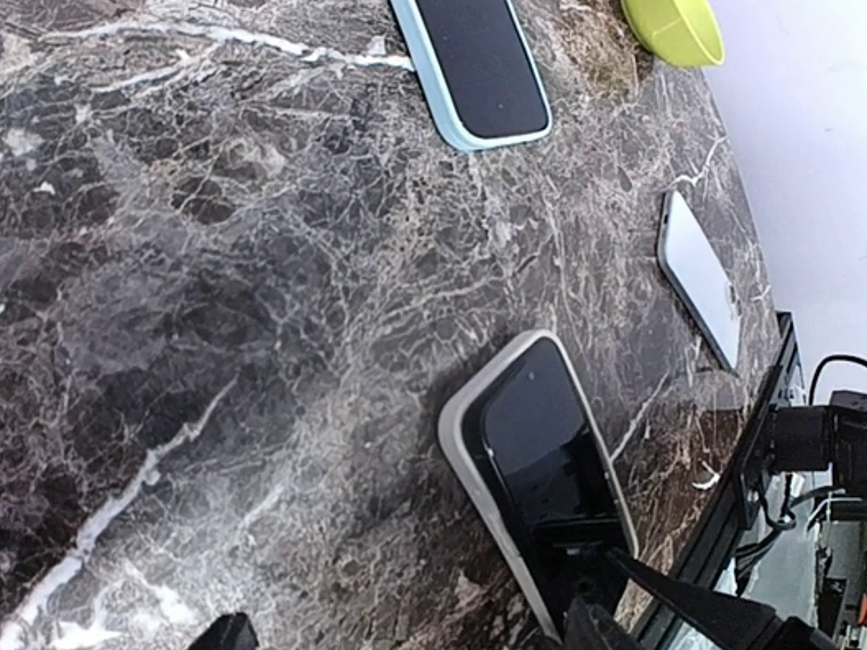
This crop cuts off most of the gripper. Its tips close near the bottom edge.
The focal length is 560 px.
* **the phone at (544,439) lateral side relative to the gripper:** right
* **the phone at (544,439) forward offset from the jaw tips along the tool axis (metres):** 0.127
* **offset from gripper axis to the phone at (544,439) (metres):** 0.057 right, 0.041 down
